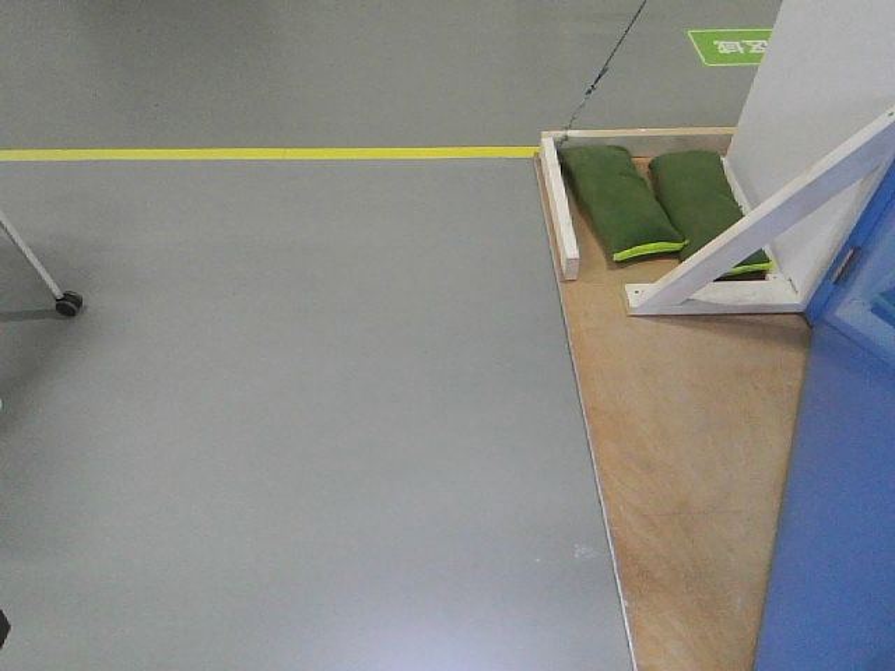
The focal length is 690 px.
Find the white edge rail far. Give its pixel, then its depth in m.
(715, 139), 2.051 m
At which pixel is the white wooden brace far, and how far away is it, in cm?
(699, 294), 166.6 cm
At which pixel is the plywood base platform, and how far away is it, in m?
(691, 421), 1.492 m
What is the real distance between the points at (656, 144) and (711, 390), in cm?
86.3
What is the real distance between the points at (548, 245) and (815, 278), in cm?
64.4
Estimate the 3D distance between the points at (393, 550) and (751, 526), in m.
0.691
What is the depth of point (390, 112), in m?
2.236
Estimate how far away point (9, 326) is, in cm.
170.0
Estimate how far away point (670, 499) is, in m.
1.375
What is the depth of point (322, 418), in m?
1.519
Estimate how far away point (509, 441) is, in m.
1.474
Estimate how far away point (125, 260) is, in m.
1.851
